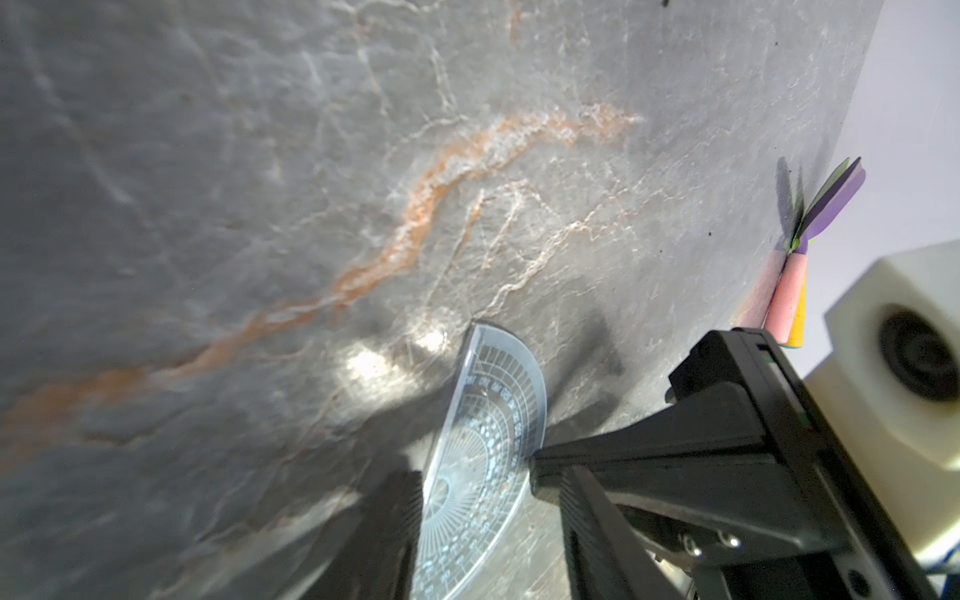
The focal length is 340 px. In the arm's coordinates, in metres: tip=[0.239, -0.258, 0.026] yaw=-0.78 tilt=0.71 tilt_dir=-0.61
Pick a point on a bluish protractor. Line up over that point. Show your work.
Bluish protractor: pixel (482, 458)
Spot straight below the gripper: (452, 453)
Gap right in the picture ≈ 0.012 m
Gap up in the picture ≈ -0.009 m
Picture right, in the arm's axes = (cos(yaw), sin(yaw)) = (cos(-0.78), sin(-0.78)) = (0.711, -0.703)
Picture up, in the arm's axes = (-sin(yaw), cos(yaw)) = (0.703, 0.711)
Move = gap right × picture right + gap up × picture up = 0.012 × (0.711, -0.703) + (-0.009) × (0.703, 0.711) = (0.002, -0.015) m
Goal = tip + move = (0.239, -0.258) + (0.002, -0.015) = (0.241, -0.273) m
Length of the move = √(0.002² + (-0.015)²) = 0.015 m
Lined up already (within 0.02 m)? 0.015 < 0.02, so yes
